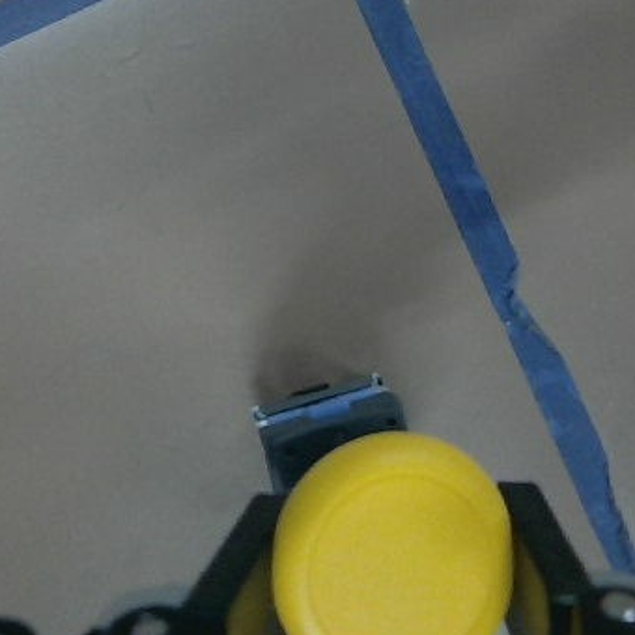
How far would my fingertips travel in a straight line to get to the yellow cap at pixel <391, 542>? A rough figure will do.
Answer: 0.02m.
